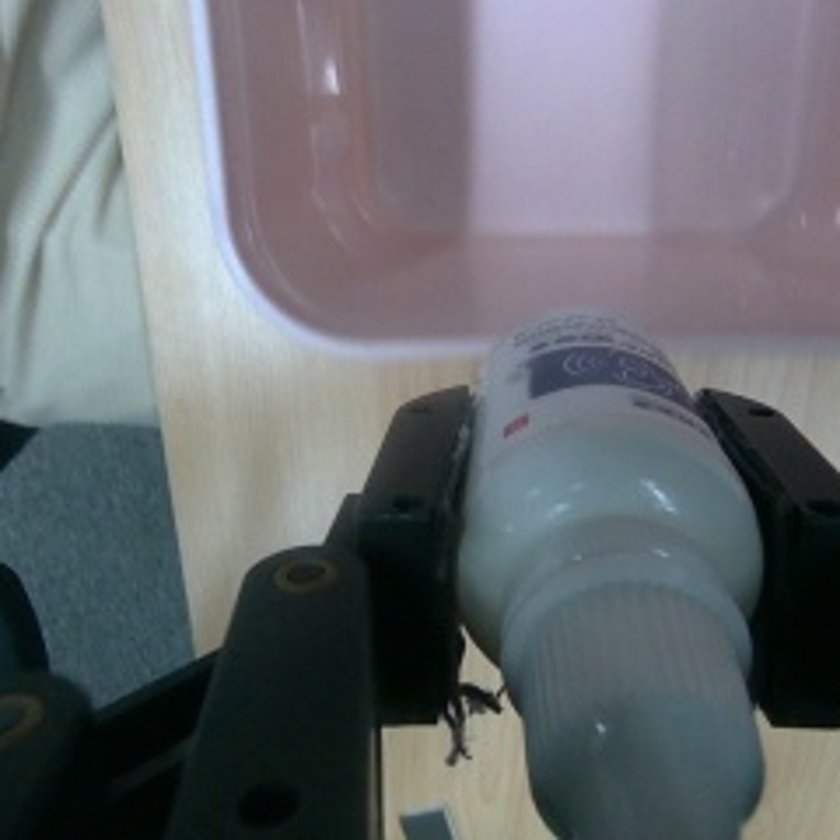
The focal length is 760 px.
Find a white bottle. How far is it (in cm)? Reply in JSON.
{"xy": [607, 568], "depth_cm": 6.6}
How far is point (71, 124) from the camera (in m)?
0.27
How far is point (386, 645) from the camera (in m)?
0.08
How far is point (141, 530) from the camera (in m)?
0.96
